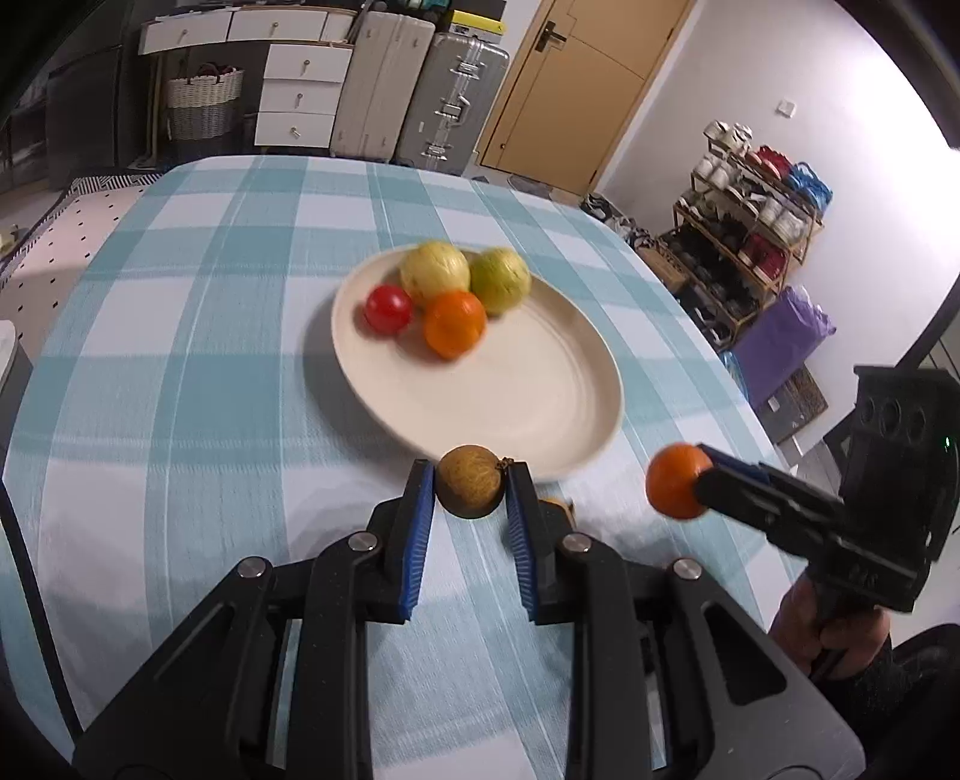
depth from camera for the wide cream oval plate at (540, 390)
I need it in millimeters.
From the viewpoint of this photo, the wide cream oval plate at (540, 390) is 256 millimeters away.
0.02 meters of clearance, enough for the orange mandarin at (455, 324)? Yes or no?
no
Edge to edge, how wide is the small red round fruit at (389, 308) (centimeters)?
The real-world width of the small red round fruit at (389, 308) is close to 3.2 centimeters.
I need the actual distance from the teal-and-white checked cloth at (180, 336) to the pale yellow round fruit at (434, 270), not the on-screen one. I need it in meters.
Going straight from the teal-and-white checked cloth at (180, 336) to the pale yellow round fruit at (434, 270) covers 0.174 meters.
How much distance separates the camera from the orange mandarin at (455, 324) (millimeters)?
Looking through the camera, the orange mandarin at (455, 324) is about 220 millimeters away.
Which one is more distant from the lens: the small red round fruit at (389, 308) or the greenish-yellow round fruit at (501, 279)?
Looking at the small red round fruit at (389, 308) and the greenish-yellow round fruit at (501, 279), the one further back is the greenish-yellow round fruit.
